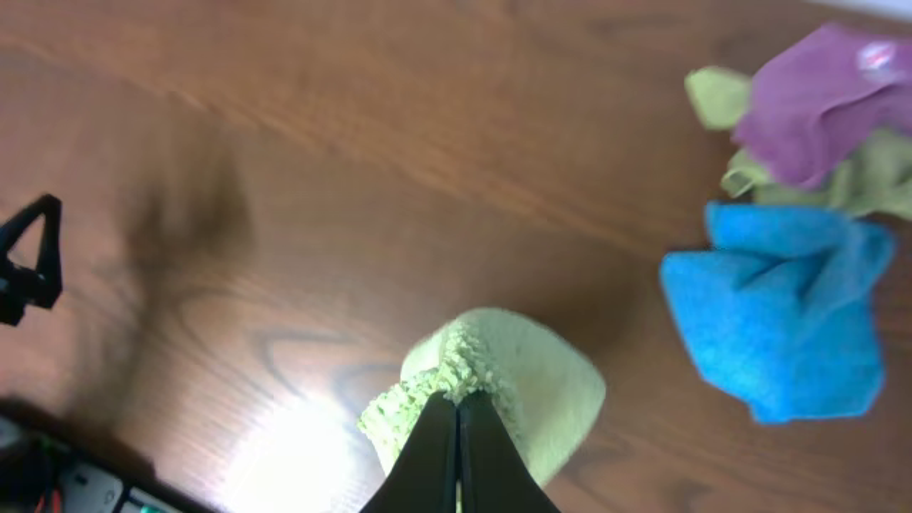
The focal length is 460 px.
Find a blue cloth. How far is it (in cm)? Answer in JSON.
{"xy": [767, 294], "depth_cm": 38.7}
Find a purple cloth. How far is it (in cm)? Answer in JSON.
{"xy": [831, 91], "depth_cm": 38.6}
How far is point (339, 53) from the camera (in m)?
0.558
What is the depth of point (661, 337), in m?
0.440
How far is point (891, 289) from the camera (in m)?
0.428
